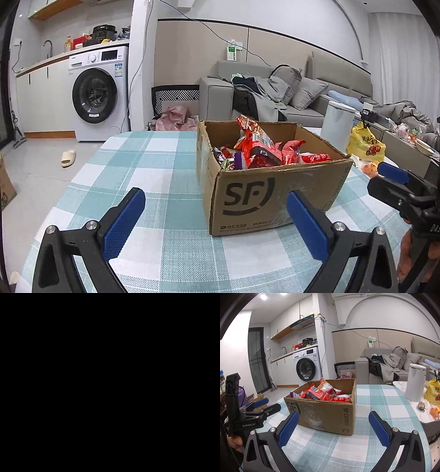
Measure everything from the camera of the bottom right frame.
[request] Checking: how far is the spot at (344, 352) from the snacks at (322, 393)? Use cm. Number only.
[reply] 213.1
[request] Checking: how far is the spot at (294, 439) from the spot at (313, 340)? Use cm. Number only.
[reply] 214.3
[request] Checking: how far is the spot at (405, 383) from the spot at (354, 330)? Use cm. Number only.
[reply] 195.7
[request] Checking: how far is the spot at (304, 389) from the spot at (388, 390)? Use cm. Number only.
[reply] 45.0
